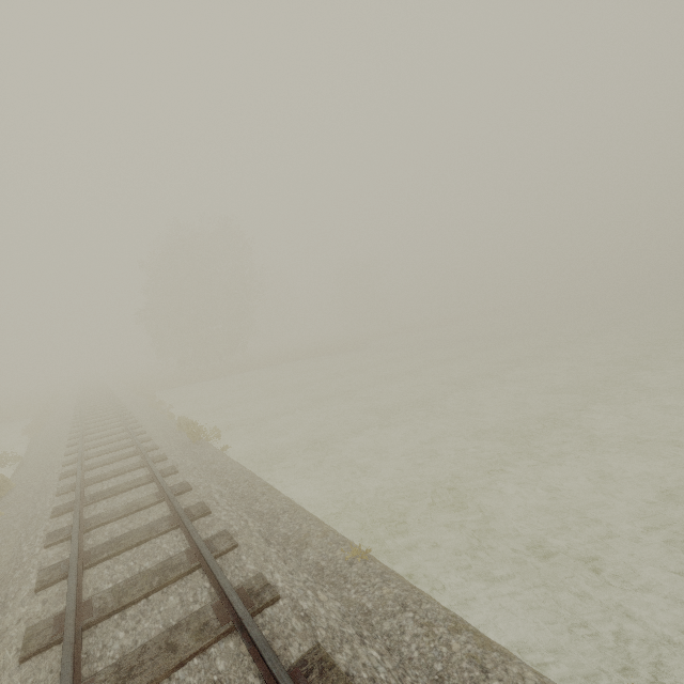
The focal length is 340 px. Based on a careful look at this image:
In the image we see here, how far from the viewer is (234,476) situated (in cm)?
830

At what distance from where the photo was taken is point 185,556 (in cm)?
513

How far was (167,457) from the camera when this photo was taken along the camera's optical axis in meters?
9.77

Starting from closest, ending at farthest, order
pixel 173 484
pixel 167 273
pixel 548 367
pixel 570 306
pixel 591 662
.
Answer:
pixel 591 662, pixel 173 484, pixel 548 367, pixel 167 273, pixel 570 306

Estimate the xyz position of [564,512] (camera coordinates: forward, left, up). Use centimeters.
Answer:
(685, -446, -342)

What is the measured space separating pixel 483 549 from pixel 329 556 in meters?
3.07

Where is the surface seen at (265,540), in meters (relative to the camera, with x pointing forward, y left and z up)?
(5.42, 1.21, -3.14)

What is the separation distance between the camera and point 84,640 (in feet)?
13.0

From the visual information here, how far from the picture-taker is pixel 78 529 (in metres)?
6.08

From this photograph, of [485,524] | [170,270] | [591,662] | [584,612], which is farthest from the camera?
[170,270]

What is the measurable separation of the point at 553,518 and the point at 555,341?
22.1m

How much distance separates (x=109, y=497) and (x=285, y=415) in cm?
1022

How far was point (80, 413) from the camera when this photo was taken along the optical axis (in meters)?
20.0

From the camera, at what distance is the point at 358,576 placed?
177 inches

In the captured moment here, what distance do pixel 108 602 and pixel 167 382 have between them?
29.9 metres

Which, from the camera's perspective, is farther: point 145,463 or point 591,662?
point 145,463

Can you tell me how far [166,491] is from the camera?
280 inches

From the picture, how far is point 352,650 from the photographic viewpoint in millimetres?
3373

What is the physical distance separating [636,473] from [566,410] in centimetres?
472

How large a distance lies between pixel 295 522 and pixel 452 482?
177 inches

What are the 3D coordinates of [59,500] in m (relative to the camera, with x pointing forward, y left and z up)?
(8.06, 6.66, -3.74)

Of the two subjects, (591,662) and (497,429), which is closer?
(591,662)

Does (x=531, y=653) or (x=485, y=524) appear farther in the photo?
(x=485, y=524)
